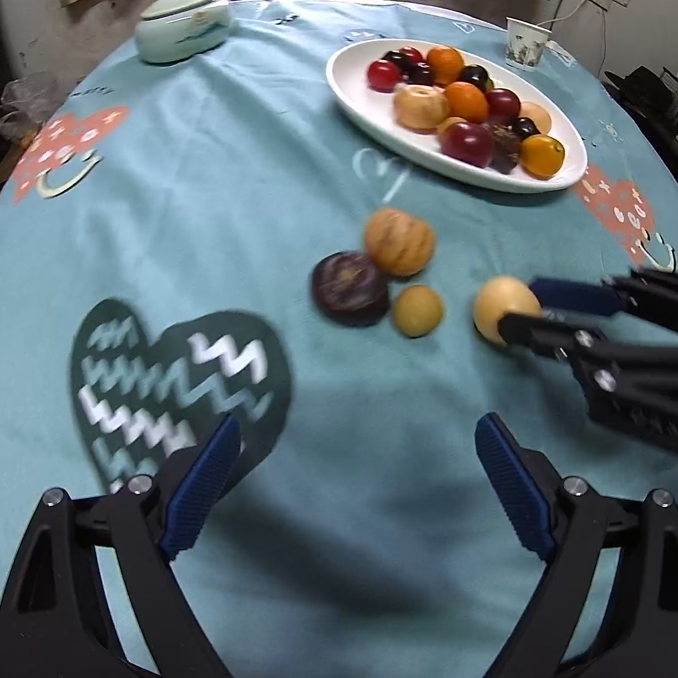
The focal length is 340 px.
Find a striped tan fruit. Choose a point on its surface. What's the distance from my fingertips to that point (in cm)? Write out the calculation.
Where the fingertips would meet: at (355, 411), depth ≈ 13.1 cm
Striped tan fruit: at (398, 240), depth ≈ 17.2 cm
Ahead = object depth - fingertip depth = 17.2 - 13.1 = 4.1 cm
Right of the fingertips ≈ 2.2 cm
Down from the fingertips ≈ -7.7 cm
Distance = √(ahead² + right² + down²) = √(4.1² + 2.2² + (-7.7)²) = 9.0 cm
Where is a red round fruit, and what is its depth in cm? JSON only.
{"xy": [466, 142], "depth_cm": 20.1}
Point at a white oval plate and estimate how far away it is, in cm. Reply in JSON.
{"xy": [352, 70], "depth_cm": 26.1}
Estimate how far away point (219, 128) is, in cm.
23.3
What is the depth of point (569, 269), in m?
0.218
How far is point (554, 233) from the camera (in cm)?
22.7
